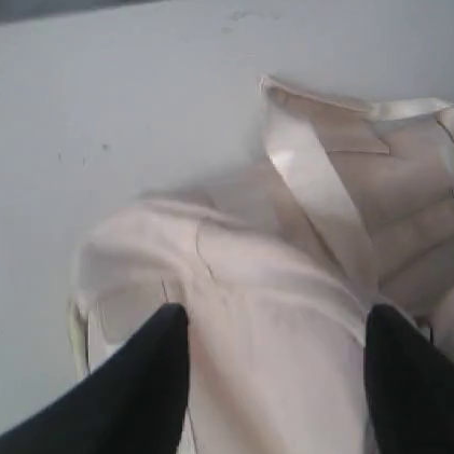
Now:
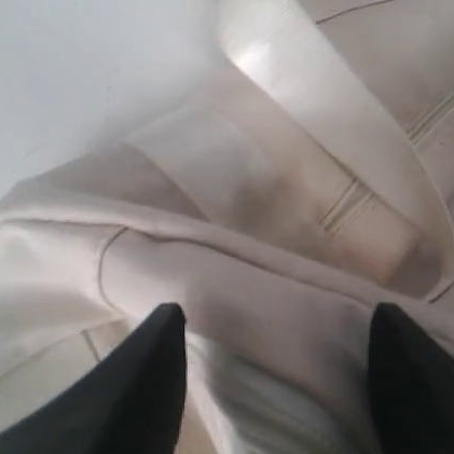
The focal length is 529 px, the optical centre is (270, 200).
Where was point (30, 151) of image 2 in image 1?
[141, 183]
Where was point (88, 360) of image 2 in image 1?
[168, 285]
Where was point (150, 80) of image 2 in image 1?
[216, 163]
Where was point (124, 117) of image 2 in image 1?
[197, 179]
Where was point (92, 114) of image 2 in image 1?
[179, 173]
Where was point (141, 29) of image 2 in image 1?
[217, 134]
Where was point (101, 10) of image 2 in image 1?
[197, 118]
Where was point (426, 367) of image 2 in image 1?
on the gripper
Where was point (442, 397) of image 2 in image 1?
on the gripper
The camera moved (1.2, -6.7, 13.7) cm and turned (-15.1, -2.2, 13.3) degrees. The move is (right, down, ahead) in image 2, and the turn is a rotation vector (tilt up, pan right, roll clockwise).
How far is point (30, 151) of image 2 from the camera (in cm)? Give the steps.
In image 1: (141, 183)
Lens distortion: small
With the camera's turn undone = (141, 183) rotated by (15.1, 2.2, -13.3) degrees = (141, 70)
Shift in x = 141 − 30 = 111 px
Pixels from centre = 141 − 270 = -129 px
Depth = (focal length × move right − pixels from centre × move ahead) ÷ shift = (529 × 1.2 − (-129) × 13.7) ÷ 111 = (634.8 − (-1767.3)) ÷ 111 = 2402.1 ÷ 111 = 21.6 cm
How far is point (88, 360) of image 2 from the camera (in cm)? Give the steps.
In image 1: (168, 285)
Lens distortion: small
With the camera's turn undone = (168, 285) rotated by (15.1, 2.2, -13.3) degrees = (196, 164)
Shift in y = 164 − 360 = -196 px
Pixels from centre = 164 − 200 = -36 px
Depth = (focal length × move down − pixels from centre × move ahead) ÷ shift = (529 × (-6.7) − (-36) × 13.7) ÷ (-196) = (-3544.3 − (-493.2)) ÷ (-196) = -3051.1 ÷ (-196) = 15.6 cm
